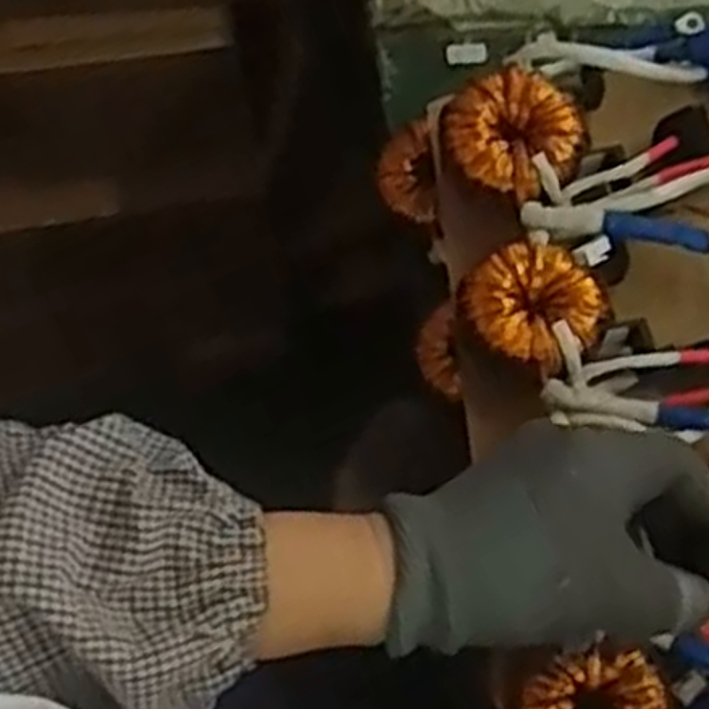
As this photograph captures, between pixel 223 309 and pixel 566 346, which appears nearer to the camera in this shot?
pixel 566 346

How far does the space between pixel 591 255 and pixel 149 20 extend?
1.313ft

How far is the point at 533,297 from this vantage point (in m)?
0.50

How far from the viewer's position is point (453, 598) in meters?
0.38

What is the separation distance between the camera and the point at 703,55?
0.54 metres

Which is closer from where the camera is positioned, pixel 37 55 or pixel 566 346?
pixel 566 346

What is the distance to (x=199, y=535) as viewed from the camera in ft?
1.26

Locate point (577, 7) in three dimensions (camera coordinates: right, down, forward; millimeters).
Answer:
(117, -181, 629)

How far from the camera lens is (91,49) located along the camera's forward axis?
78.3 cm

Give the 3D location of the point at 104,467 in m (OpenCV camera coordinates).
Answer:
(-0.077, 0.036, 0.381)

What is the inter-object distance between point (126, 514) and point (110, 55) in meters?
0.49

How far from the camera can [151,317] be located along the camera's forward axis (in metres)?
1.16

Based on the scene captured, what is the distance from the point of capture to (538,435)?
0.41 m

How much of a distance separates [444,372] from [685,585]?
0.18 m

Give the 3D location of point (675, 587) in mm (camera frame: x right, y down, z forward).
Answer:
(108, 78, 388)

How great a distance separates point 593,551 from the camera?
1.265ft

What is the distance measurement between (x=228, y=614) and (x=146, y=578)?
28 mm

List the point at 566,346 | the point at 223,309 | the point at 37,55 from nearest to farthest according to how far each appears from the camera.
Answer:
1. the point at 566,346
2. the point at 37,55
3. the point at 223,309

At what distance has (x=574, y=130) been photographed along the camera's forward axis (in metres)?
0.53

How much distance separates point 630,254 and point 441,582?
213 millimetres

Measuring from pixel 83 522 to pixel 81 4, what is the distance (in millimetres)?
497

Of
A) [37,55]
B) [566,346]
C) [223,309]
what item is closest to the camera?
[566,346]
